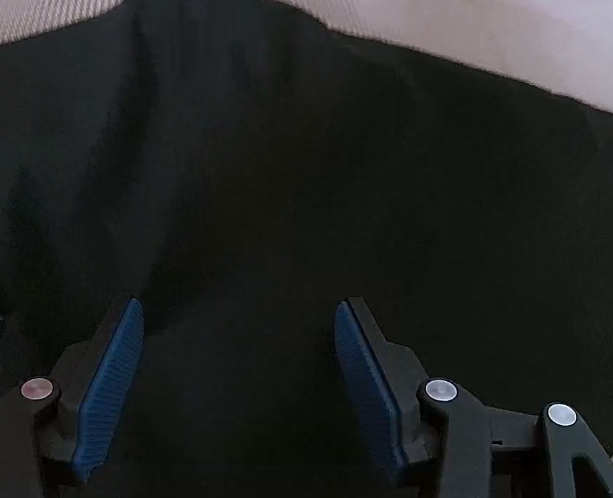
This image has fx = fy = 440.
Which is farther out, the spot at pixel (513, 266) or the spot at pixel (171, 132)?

In terms of distance to the camera, between the spot at pixel (513, 266) and the spot at pixel (171, 132) the larger belongs to the spot at pixel (513, 266).

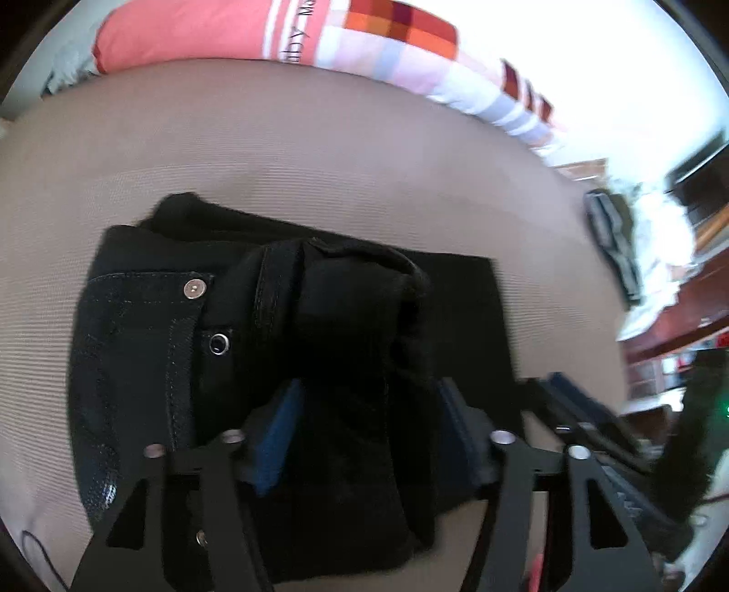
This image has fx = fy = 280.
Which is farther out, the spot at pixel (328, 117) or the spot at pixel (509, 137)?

In terms of distance to the camera, between the spot at pixel (328, 117) and the spot at pixel (509, 137) the larger belongs to the spot at pixel (509, 137).

